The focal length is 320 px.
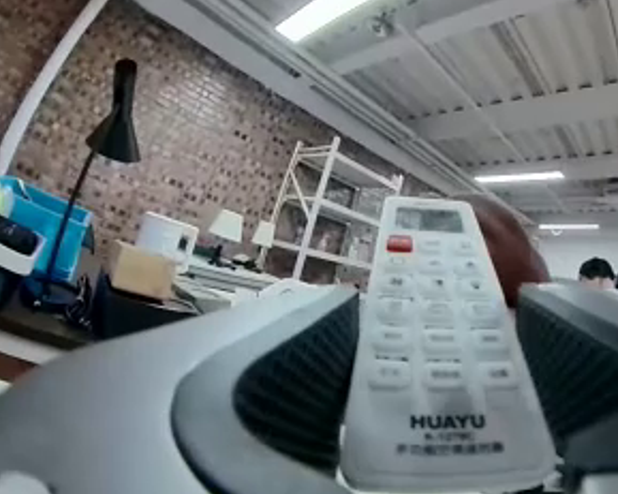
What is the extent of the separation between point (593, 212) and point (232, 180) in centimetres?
525.0

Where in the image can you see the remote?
[435, 338]

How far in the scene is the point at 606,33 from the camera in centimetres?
131.8

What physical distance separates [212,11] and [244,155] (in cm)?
134.9

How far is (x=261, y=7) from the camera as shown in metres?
2.604

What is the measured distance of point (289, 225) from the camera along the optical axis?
331.3cm

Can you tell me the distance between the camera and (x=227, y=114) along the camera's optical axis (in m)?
2.828

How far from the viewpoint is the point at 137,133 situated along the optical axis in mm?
2486

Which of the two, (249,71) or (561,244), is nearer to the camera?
(249,71)

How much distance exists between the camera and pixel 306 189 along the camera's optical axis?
335.5 cm

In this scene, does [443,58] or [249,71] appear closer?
[443,58]

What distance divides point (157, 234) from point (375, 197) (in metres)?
3.019

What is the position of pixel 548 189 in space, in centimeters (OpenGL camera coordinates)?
(352.2, 65.9, -395.2)

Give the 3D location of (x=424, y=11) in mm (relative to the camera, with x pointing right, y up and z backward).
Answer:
(731, 1637, -1768)

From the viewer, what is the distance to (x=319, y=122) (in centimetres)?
335.3

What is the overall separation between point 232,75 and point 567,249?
18.023ft

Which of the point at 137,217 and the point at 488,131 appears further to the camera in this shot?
the point at 488,131

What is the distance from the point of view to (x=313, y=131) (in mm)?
3330
